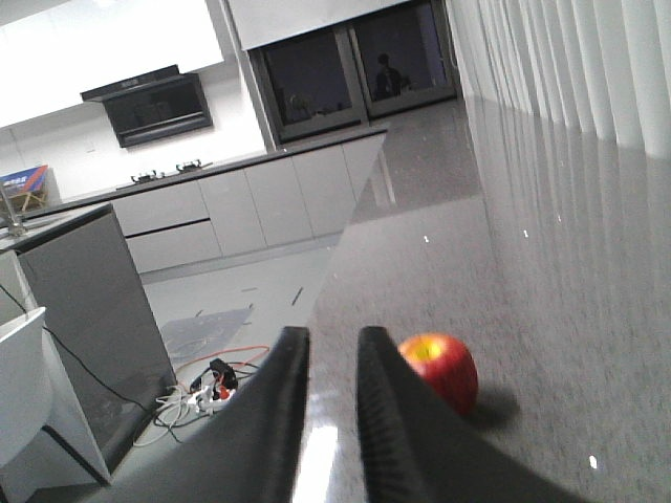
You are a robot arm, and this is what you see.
what is distance of the point at (166,466) to the camera
Round it. Write numbers in words.
Seven centimetres
what's the real distance the apple near (446,373) to the point at (560,288)
Round it. Write numbers in words.
Twenty-nine centimetres
From where the camera sits, does the point at (560,288) lie nearer than the apple near (446,373)?
Nope
Camera distance of the point at (252,320)? Round it. Write numbers in words.
Three hundred twenty centimetres
Distance of the point at (280,387) from the lens? Round it. Write numbers in words.
Nine centimetres
Depth to the point at (507,346), please. Round it. Write numbers in words.
Fifty-four centimetres
